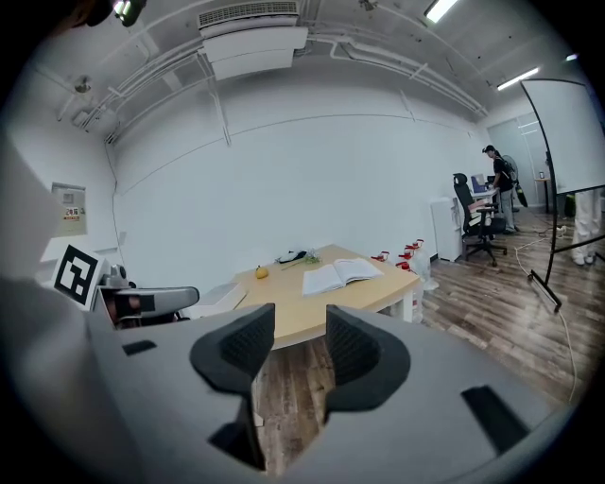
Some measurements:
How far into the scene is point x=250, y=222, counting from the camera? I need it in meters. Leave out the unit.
1.28
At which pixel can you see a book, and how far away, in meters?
x=340, y=274, 0.64 metres
